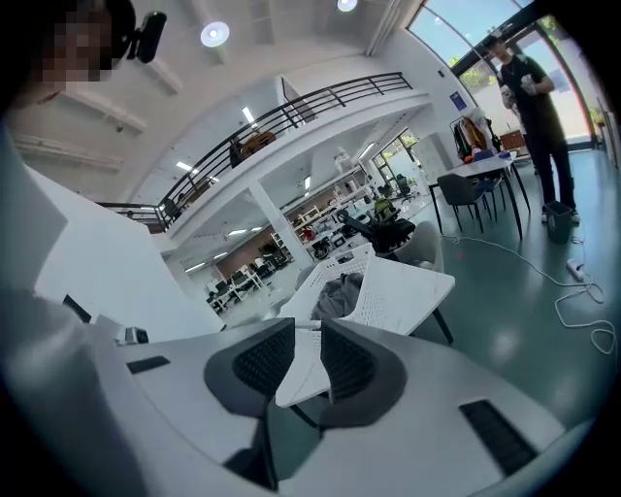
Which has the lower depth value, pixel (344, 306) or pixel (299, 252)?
Pixel (344, 306)
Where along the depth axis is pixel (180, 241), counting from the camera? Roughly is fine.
2.9 metres
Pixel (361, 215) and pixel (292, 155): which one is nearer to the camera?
Pixel (292, 155)
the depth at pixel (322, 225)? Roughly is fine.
3.0 metres
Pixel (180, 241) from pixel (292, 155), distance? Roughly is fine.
3.2 metres
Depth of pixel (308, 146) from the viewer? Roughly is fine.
2.6 metres
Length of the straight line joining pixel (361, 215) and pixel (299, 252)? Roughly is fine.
1.6 metres
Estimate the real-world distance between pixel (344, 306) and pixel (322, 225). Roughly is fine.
2.7 metres
